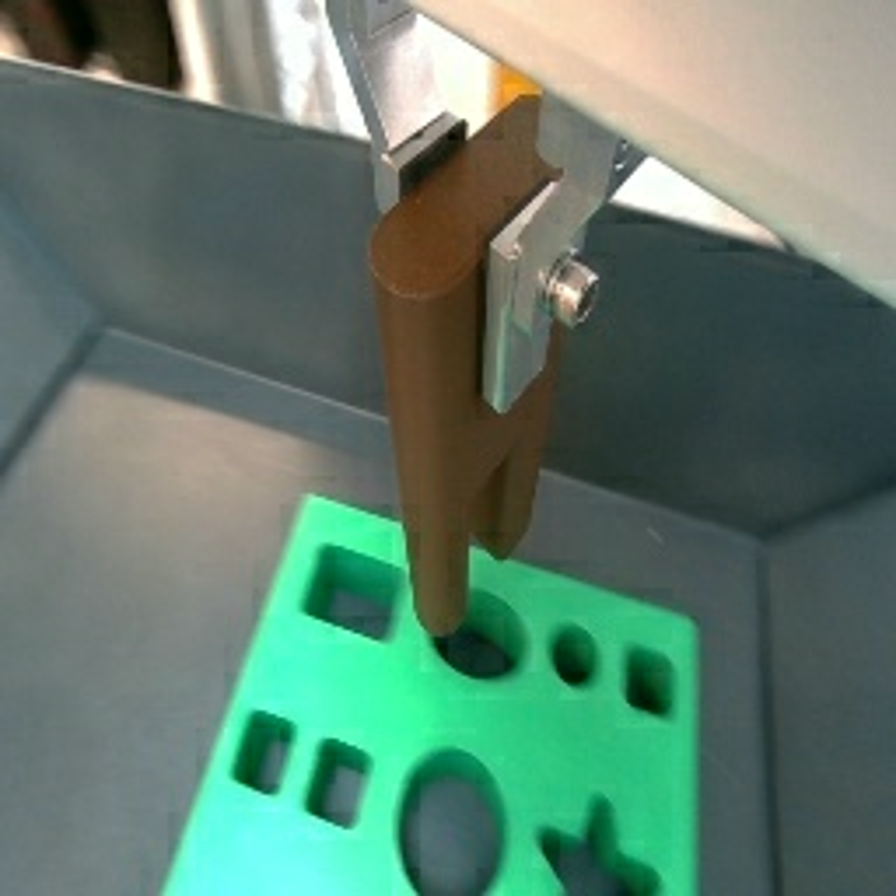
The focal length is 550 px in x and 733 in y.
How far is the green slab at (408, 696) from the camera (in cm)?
28.9
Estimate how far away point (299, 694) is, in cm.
28.4
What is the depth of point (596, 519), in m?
0.392
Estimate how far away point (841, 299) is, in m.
0.292
